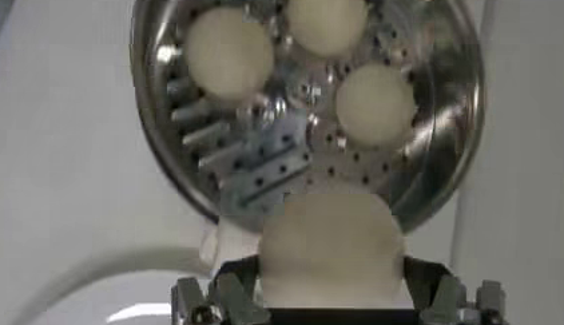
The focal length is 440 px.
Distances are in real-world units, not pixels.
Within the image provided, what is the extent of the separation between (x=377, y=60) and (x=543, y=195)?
0.814 feet

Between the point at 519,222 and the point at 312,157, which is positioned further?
the point at 519,222

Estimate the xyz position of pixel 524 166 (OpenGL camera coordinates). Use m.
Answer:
(0.295, -0.005, -0.513)

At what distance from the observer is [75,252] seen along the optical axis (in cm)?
47.4

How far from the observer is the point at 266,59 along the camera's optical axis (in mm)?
361

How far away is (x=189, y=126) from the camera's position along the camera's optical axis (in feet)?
1.233

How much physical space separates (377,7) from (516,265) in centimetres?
32.9

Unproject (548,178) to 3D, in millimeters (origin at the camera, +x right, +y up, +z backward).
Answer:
(301, -18, -473)

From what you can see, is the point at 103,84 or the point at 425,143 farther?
the point at 103,84

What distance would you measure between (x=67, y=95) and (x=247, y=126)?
23.6 centimetres

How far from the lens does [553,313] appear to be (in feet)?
1.388

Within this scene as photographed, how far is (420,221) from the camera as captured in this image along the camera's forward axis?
1.121 feet

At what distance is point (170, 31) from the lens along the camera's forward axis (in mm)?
380

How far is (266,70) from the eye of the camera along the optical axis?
14.32 inches

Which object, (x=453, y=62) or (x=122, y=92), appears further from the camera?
(x=122, y=92)

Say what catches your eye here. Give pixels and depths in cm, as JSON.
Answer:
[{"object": "steamer", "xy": [439, 149], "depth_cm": 37.5}]

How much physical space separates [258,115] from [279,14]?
0.102 metres

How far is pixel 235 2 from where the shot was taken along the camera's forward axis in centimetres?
40.5
